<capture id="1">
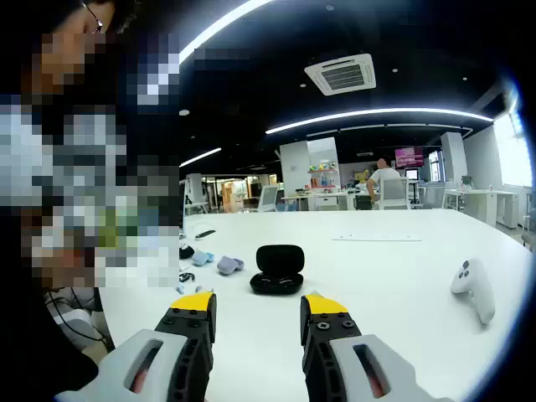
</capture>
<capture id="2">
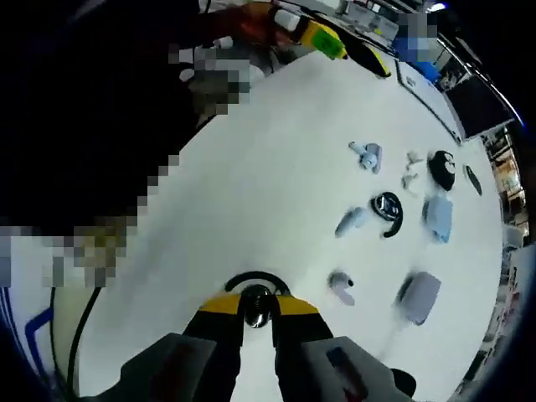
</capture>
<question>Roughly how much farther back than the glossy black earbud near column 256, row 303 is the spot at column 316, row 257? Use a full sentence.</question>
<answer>Taking the glossy black earbud near column 256, row 303 as the reference, the spot at column 316, row 257 is farther away by 23 millimetres.</answer>
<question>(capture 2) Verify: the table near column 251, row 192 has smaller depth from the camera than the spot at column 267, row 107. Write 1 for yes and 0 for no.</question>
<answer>1</answer>
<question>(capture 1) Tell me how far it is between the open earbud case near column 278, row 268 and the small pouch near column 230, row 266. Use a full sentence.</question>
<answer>The distance of the open earbud case near column 278, row 268 from the small pouch near column 230, row 266 is about 109 millimetres.</answer>
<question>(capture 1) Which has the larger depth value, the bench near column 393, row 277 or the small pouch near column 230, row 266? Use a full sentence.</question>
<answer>Seen from the camera, of the bench near column 393, row 277 and the small pouch near column 230, row 266 the further one is the small pouch.</answer>
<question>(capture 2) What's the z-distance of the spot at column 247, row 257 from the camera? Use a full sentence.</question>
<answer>Seen from the camera, the spot at column 247, row 257 lies at a depth of 132 millimetres.</answer>
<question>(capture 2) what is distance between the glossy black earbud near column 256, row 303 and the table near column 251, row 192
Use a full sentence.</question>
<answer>The direct distance between the glossy black earbud near column 256, row 303 and the table near column 251, row 192 works out to 86 millimetres.</answer>
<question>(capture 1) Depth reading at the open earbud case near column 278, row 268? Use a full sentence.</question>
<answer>The camera sees the open earbud case near column 278, row 268 at a depth of 320 millimetres.</answer>
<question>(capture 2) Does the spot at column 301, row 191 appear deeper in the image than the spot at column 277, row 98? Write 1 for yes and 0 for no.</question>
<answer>0</answer>
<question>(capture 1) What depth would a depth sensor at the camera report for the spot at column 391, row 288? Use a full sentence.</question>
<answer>The depth of the spot at column 391, row 288 is 214 millimetres.</answer>
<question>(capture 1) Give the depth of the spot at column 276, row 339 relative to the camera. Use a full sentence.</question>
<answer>The camera sees the spot at column 276, row 339 at a depth of 171 millimetres.</answer>
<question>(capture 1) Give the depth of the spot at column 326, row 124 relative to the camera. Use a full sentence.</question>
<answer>The estimated depth of the spot at column 326, row 124 from the camera is 4113 millimetres.</answer>
